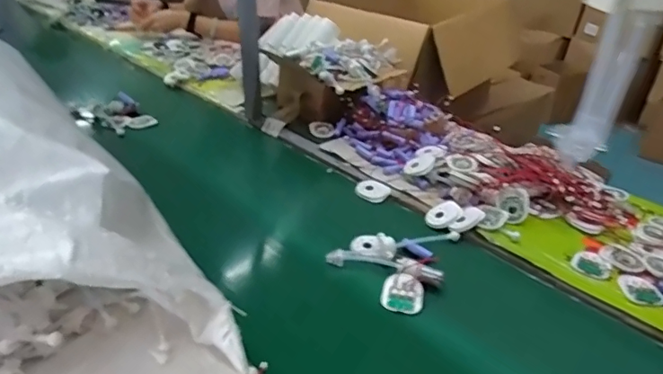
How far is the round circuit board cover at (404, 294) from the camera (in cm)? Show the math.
Edge pixels: (380, 294), (424, 294)
Actual size ≈ 5.7 cm
Size in the image = 424 − 380 = 44 px
Focal length ≈ 520 px
Depth = focal length × actual size ÷ size in the image = 520 × 5.7 ÷ 44 = 67.4 cm
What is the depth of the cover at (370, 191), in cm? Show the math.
Edge pixels: (356, 184), (387, 197)
Actual size ≈ 5.9 cm
Size in the image = √((387 − 356)² + (197 − 184)²) = 34 px
Depth = focal length × actual size ÷ size in the image = 520 × 5.9 ÷ 34 = 90.2 cm
